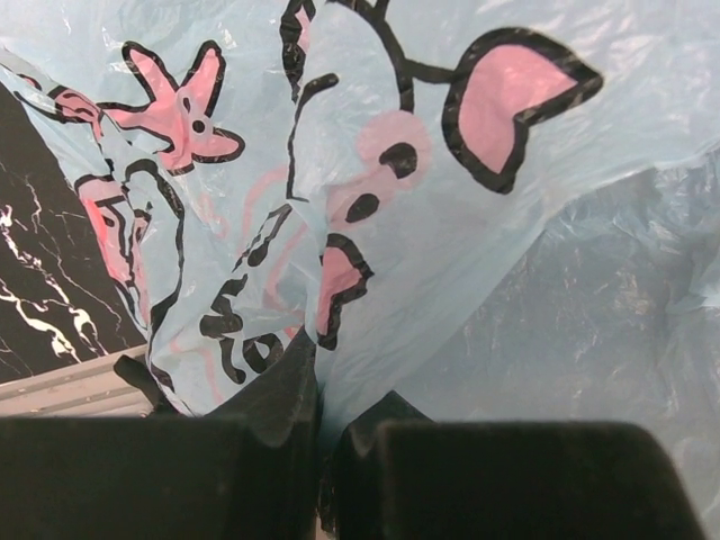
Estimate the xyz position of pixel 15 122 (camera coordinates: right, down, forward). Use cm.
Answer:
(-24.1, -10.4, 32.3)

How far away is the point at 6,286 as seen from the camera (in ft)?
1.304

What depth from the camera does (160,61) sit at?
0.167 m

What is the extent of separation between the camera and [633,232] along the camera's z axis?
9.09 inches

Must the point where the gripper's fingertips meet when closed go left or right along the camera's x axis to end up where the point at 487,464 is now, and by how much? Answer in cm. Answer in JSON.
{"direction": "right", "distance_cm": 2.0}

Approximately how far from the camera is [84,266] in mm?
381

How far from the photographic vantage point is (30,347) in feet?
1.419

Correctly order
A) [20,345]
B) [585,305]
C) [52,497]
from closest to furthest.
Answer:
[52,497], [585,305], [20,345]

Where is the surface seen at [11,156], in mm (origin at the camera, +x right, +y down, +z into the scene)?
(-253, -82, 337)

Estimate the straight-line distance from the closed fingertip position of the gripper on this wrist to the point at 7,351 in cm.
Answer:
43.9

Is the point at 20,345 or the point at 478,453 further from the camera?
the point at 20,345

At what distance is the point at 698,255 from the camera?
232 mm

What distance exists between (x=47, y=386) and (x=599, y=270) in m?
0.493

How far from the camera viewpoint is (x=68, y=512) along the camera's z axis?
1.14 inches

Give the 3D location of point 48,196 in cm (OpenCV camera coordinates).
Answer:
(-23.4, -5.6, 35.0)

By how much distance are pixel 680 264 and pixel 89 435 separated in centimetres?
26.2

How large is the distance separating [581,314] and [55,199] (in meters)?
0.361

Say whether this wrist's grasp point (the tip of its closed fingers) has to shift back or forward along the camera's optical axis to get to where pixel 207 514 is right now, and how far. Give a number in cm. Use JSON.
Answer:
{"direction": "back", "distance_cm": 11.8}

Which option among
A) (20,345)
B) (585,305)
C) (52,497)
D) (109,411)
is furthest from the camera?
(109,411)

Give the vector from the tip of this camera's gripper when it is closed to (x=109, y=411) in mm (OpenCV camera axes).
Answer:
(-241, 123, 323)

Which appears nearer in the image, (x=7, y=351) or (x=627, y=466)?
(x=627, y=466)

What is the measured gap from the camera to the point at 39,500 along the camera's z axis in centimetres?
2.9

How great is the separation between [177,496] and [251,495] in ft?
0.054

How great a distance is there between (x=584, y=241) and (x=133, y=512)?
0.238m

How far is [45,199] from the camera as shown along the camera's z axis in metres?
0.352

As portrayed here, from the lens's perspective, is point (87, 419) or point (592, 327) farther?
point (592, 327)
